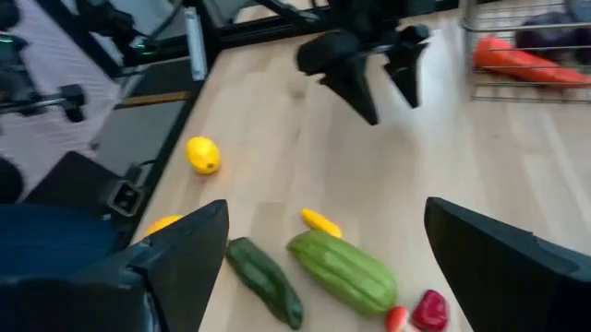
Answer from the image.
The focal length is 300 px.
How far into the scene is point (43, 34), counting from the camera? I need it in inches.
84.4 inches
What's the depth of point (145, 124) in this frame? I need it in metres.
2.330 metres
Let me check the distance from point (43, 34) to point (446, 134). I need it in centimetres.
281.5 centimetres
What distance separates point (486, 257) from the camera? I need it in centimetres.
7.5 centimetres
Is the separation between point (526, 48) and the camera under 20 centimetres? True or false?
false
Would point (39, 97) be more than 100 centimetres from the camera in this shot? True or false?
false
